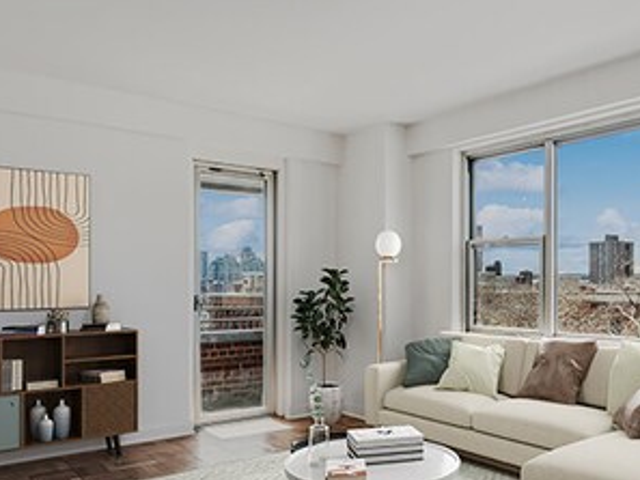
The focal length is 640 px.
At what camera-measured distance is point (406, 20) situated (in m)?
3.62

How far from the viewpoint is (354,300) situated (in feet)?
19.6

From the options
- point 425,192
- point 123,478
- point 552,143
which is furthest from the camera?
point 425,192

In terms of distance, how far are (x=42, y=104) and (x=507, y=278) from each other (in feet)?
12.3

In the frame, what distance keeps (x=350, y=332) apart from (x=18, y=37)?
3467 millimetres

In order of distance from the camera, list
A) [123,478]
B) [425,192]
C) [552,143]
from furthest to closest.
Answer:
[425,192], [552,143], [123,478]

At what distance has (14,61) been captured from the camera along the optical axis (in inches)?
180

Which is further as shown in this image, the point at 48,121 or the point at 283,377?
the point at 283,377

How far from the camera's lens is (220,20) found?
372 centimetres

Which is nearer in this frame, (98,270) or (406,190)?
(98,270)

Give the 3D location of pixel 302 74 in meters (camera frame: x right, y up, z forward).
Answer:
(-0.09, 1.13, 4.58)

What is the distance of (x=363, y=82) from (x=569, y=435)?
9.26ft

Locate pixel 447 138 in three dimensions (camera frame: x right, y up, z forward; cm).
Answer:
(112, 86, 549)

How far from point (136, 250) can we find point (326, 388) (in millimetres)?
2036

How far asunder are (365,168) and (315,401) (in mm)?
3301

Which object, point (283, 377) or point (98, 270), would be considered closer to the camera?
point (98, 270)

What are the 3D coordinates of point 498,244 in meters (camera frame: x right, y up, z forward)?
(1.53, -0.04, 5.27)

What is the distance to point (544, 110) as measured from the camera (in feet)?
15.2

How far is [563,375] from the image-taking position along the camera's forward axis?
399 centimetres

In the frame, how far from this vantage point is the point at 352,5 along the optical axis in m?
3.46

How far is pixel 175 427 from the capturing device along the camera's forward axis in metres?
5.18

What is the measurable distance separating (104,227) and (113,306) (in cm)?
60

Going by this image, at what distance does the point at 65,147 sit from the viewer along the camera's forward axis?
4.96m
